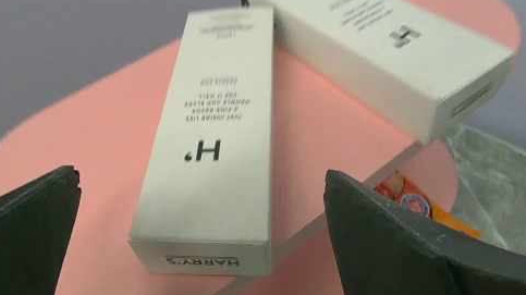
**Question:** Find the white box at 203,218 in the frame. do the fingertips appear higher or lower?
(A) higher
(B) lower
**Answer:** A

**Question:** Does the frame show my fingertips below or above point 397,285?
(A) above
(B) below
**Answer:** A

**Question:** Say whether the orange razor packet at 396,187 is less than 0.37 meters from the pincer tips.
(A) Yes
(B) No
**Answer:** A

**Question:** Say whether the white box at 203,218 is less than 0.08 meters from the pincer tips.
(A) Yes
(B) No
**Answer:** A

